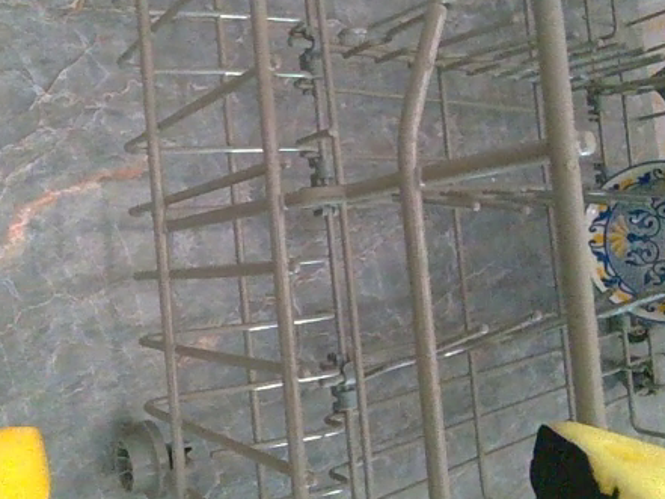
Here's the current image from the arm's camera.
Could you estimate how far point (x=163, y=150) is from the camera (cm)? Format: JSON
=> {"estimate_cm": 30.8}
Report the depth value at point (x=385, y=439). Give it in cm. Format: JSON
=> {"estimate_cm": 39.5}
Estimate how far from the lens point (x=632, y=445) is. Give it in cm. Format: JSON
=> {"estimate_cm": 8.6}
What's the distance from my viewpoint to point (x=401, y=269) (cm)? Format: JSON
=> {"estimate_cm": 41.6}
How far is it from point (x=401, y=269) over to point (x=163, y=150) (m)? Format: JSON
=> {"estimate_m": 0.186}
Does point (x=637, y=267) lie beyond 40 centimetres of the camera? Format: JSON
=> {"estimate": true}
